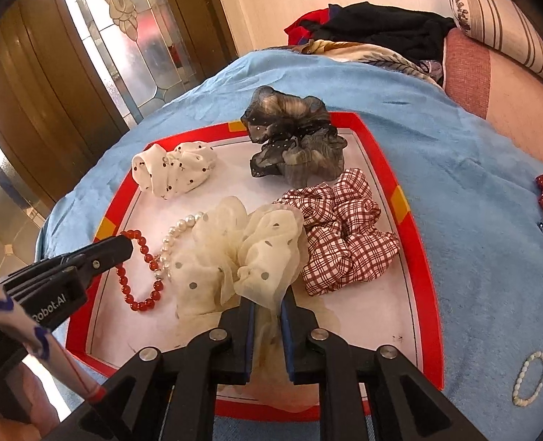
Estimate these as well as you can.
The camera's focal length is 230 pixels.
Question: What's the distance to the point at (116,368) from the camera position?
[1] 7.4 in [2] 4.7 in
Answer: [2] 4.7 in

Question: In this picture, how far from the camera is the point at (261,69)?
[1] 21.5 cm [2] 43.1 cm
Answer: [2] 43.1 cm

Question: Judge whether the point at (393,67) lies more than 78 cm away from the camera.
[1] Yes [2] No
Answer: [2] No

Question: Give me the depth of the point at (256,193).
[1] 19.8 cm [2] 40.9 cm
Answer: [1] 19.8 cm

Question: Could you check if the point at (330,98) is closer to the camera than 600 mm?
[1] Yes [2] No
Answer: [1] Yes

